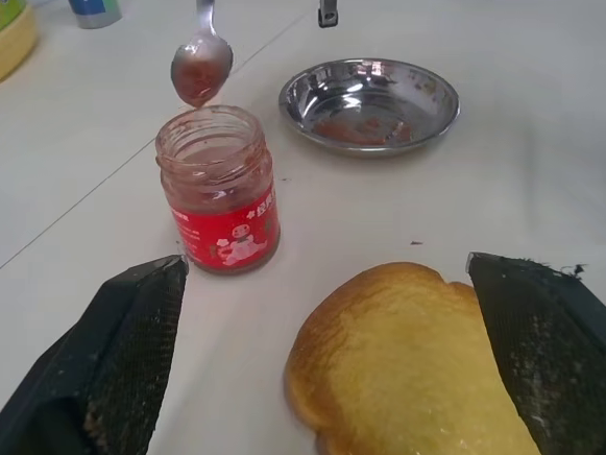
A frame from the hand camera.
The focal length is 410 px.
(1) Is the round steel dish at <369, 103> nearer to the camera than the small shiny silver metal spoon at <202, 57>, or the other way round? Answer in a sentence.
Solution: The small shiny silver metal spoon is closest.
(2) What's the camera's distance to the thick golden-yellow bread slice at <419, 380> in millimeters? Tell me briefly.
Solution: Roughly 171 mm from the viewpoint.
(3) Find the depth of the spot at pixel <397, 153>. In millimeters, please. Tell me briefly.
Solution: Close to 302 mm.
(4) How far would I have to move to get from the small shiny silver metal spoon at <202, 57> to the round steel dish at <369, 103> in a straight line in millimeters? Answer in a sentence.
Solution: That's roughly 203 mm.
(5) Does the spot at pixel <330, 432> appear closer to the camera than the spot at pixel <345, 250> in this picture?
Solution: yes
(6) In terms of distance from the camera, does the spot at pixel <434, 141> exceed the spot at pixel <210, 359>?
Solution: yes
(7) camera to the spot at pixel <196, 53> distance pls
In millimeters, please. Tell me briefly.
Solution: Depth: 186 mm.
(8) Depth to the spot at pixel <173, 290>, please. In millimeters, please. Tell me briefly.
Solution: 89 mm from the camera.
